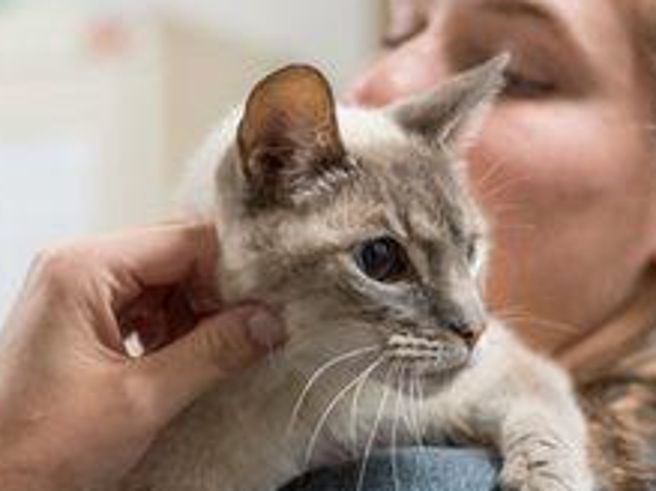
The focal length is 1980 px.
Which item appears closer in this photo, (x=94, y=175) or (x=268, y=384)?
(x=268, y=384)

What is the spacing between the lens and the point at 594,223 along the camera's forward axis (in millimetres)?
1118

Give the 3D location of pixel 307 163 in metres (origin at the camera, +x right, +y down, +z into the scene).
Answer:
(-0.01, -0.04, 0.89)

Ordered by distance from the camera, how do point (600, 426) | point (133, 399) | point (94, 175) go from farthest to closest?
1. point (94, 175)
2. point (600, 426)
3. point (133, 399)

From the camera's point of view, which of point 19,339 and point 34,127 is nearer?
point 19,339

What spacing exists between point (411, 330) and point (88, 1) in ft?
2.95

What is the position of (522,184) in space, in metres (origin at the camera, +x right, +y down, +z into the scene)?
(0.11, -0.03, 1.09)

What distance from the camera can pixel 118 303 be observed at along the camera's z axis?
0.87m

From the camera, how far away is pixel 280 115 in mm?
868

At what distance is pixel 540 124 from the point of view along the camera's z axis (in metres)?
1.09

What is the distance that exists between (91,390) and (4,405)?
0.04 metres

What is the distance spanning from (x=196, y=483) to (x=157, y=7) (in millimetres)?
807

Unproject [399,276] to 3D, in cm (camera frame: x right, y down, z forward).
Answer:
(3, 1, 92)

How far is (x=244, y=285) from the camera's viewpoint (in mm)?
881

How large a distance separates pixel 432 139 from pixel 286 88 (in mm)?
125

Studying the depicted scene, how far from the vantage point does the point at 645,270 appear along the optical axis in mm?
1157

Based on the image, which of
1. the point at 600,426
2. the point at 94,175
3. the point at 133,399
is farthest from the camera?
the point at 94,175

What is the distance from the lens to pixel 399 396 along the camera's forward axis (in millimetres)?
929

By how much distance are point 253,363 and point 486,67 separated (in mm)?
191

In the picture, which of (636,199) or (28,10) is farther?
(28,10)

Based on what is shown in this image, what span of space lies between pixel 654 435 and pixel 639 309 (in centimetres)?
12

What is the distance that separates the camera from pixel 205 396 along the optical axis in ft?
3.03

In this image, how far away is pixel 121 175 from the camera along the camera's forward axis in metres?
1.54
